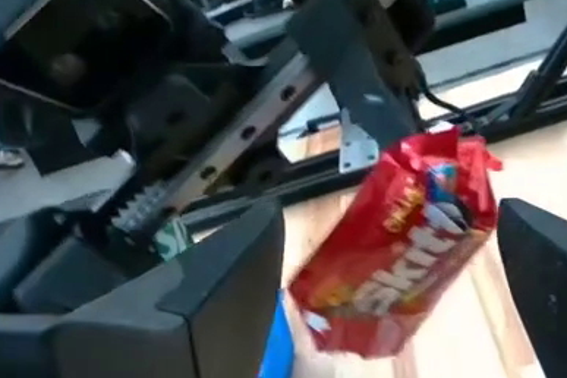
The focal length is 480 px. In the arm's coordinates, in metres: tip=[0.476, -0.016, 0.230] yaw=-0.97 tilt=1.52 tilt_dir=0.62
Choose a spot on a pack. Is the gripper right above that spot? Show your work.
Pack: at (400, 245)
Spot straight below the gripper: (393, 217)
Error right in the picture ≈ 0.001 m
Error up in the picture ≈ -0.008 m
Picture right, in the arm's axes = (cos(yaw), sin(yaw)) = (cos(-0.97), sin(-0.97)) = (0.565, -0.825)
Picture up, in the arm's axes = (-sin(yaw), cos(yaw)) = (0.825, 0.565)
Move = error right * picture right + error up * picture up = 0.001 * (0.565, -0.825) + (-0.008) * (0.825, 0.565) = (-0.006, -0.005) m
New position = tip + move = (0.476, -0.016) + (-0.006, -0.005) = (0.470, -0.021) m
Distance to move = sqrt((-0.006)^2 + (-0.005)^2) = 0.008 m
Lined up (within 0.02 m)? 0.008 < 0.02, so yes
